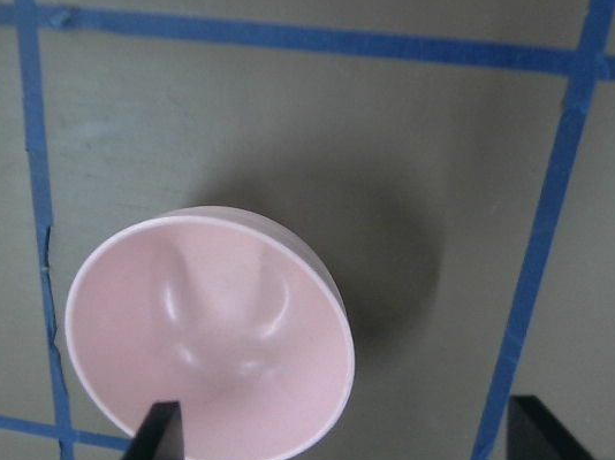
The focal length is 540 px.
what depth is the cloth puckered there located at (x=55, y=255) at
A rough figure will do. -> I don't see the cloth puckered there anywhere in the frame.
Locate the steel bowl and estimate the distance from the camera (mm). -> This image doesn't seem to have a steel bowl in it.
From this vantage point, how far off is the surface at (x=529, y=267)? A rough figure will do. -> Close to 244mm.
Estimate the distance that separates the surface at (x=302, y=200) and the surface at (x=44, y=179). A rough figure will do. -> It comes to 128mm.
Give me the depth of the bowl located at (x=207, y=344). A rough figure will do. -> I'd say 274mm.
